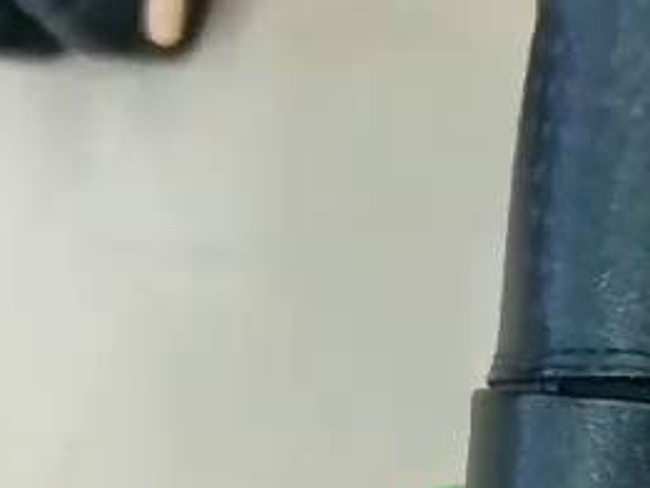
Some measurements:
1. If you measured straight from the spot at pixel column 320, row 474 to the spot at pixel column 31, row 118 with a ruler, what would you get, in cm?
31.3 cm
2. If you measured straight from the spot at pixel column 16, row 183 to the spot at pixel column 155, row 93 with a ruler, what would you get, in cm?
14.3 cm
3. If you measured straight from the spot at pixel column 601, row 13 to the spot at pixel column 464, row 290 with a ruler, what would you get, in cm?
30.2 cm
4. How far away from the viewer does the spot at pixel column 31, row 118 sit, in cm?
58.6 cm
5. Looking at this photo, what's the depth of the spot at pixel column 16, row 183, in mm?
595 mm
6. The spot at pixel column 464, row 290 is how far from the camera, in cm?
40.1 cm
